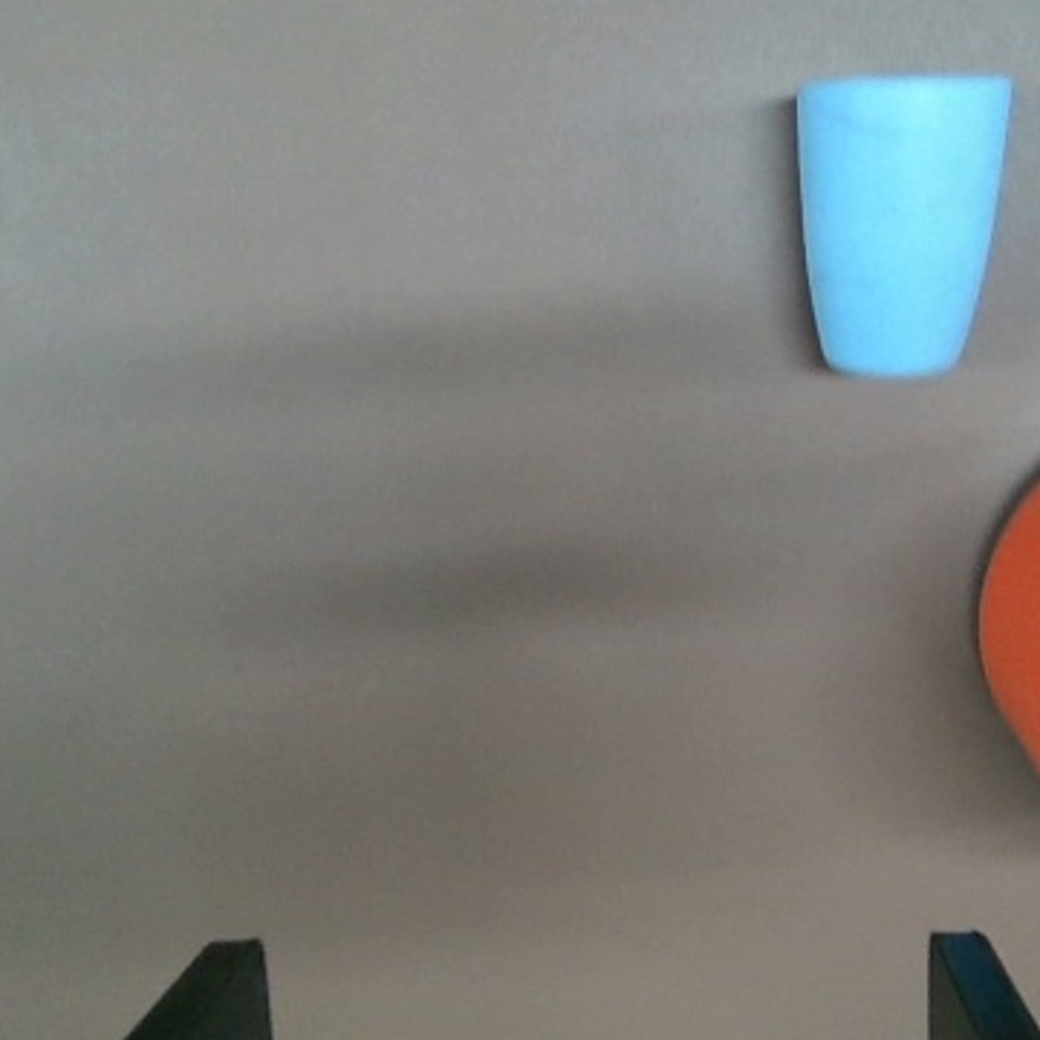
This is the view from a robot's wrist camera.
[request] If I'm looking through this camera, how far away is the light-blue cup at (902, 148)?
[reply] Roughly 38.7 cm
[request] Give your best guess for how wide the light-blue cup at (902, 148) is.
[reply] Roughly 6.8 cm
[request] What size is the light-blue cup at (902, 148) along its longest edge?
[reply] Roughly 10.6 cm
